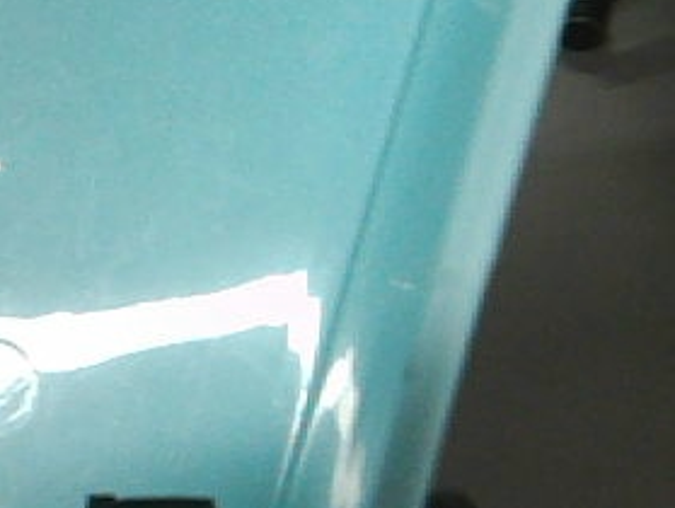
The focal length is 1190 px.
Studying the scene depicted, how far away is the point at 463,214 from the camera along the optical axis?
11.6 centimetres

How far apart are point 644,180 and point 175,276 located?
3.861ft

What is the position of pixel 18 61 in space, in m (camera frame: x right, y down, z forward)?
(-0.050, -0.030, 0.184)

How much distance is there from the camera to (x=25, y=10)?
0.611 feet

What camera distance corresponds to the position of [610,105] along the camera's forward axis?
52.00 inches

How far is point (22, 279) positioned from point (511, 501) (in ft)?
3.616

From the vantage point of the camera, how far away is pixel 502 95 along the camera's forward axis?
119 millimetres

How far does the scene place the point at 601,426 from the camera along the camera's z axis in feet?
3.967

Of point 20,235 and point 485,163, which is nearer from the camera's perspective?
point 485,163

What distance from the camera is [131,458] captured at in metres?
0.175

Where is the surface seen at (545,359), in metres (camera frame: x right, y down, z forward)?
(0.214, 0.109, 1.251)

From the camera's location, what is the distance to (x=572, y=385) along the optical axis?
123.5 cm

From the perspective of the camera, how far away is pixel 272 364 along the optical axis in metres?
0.183

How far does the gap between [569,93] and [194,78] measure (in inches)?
47.09

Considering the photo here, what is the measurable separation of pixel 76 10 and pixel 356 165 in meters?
0.051

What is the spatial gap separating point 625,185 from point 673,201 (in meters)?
0.052

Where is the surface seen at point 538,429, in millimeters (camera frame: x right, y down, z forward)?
(202, 177, 1224)

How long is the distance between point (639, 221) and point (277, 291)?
1147mm

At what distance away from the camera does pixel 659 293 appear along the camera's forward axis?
125.6 cm

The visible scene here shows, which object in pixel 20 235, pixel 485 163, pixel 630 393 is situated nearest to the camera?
pixel 485 163

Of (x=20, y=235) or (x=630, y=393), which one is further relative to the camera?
(x=630, y=393)

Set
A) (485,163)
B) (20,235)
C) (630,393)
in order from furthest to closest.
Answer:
(630,393), (20,235), (485,163)

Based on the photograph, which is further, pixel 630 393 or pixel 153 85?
pixel 630 393
